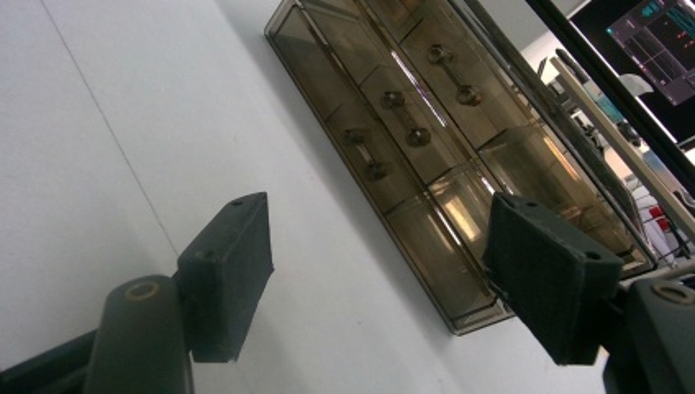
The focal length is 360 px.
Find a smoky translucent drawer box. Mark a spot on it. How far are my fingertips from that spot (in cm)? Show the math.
Where the fingertips would meet: at (375, 217), depth ≈ 11.2 cm
Smoky translucent drawer box: at (443, 137), depth ≈ 18.6 cm
Ahead = object depth - fingertip depth = 18.6 - 11.2 = 7.4 cm
Right of the fingertips ≈ 4.2 cm
Down from the fingertips ≈ -3.7 cm
Distance = √(ahead² + right² + down²) = √(7.4² + 4.2² + (-3.7)²) = 9.3 cm
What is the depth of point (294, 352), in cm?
14.0
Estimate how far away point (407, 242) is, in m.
0.211
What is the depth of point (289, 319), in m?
0.146
